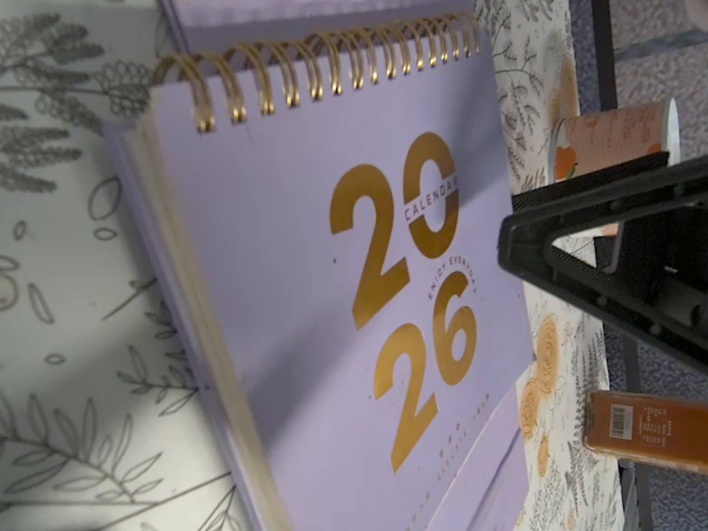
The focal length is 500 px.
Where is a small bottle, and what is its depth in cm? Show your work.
Position in the image: (677, 434)
Edges: (671, 467), (681, 400)
Size in the image = √((681 - 671)² + (467 - 400)²) = 68 px
Real size ≈ 4.4 cm
Depth = focal length · real size / size in the image = 500 · 4.4 / 68 = 32.4 cm
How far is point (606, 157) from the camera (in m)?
0.288
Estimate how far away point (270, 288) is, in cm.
10.5
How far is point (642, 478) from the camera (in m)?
0.547
